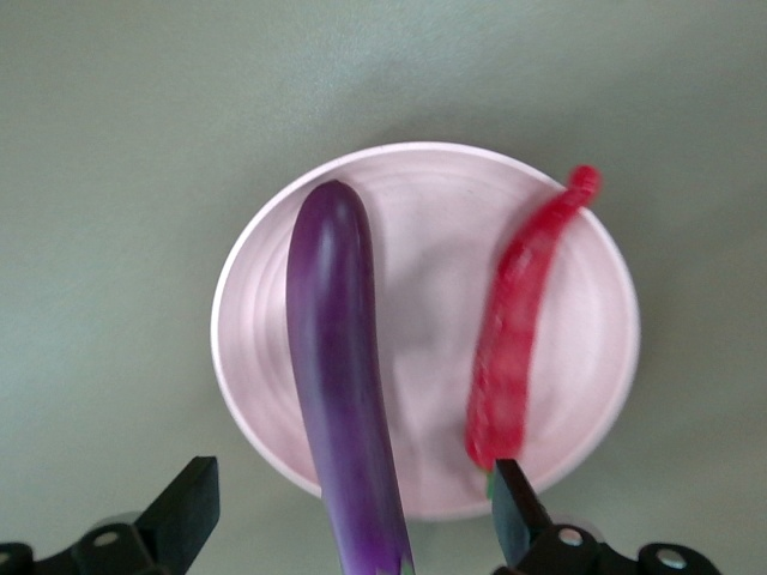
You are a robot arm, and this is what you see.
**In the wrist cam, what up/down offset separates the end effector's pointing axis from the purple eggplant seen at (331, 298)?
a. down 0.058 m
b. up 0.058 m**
b.

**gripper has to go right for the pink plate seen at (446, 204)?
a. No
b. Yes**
b.

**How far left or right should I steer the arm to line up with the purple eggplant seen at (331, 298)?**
left 0.011 m

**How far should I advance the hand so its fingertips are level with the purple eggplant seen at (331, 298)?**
0.020 m

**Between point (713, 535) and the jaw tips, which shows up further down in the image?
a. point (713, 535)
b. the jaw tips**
a.

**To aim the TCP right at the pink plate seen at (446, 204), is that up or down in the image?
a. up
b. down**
a.

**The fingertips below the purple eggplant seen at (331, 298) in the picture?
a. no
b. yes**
b.

